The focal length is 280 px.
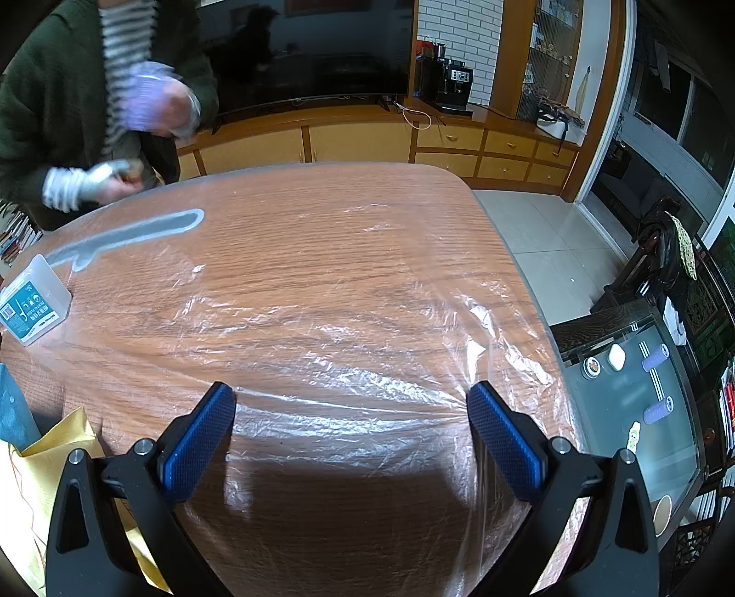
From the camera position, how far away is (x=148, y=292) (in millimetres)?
148

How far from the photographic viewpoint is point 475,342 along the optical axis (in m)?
0.129

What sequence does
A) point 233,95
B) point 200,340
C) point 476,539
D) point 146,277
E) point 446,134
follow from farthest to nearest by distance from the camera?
1. point 446,134
2. point 233,95
3. point 146,277
4. point 200,340
5. point 476,539

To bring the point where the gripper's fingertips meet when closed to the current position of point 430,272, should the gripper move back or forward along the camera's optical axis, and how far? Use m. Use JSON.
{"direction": "forward", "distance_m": 0.026}

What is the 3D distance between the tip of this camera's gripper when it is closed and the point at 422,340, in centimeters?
3.9

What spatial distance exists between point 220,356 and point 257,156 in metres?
1.431

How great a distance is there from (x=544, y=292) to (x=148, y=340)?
1.463 meters

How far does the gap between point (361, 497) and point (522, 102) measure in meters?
2.305

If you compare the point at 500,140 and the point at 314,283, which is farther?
the point at 500,140

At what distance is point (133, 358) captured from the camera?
122 mm

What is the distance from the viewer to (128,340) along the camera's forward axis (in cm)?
12.8

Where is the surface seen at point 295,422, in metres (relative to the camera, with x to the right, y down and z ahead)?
(-0.024, 0.045, 0.109)

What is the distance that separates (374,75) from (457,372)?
1601mm

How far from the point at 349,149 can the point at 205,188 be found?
1.311 m

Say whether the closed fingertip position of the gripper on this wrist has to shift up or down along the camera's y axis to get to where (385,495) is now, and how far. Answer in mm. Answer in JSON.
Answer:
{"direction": "down", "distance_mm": 34}

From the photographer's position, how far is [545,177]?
158.4cm

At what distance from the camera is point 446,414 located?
11.0 cm

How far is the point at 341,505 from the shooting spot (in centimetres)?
9.0

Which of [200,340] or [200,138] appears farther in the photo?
[200,138]

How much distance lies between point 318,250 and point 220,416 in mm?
107

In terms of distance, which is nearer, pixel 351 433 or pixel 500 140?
pixel 351 433

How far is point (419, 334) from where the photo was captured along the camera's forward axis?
133 mm

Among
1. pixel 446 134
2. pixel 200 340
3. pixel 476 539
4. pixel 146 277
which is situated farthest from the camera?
pixel 446 134

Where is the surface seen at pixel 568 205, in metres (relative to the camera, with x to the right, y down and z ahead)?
(1.733, -0.853, 1.678)

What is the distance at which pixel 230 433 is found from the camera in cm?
10.4

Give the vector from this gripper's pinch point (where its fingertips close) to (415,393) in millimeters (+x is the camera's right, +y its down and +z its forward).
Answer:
(25, -2, -13)

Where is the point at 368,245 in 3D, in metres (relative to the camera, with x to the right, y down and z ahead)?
(0.009, -0.039, 0.167)
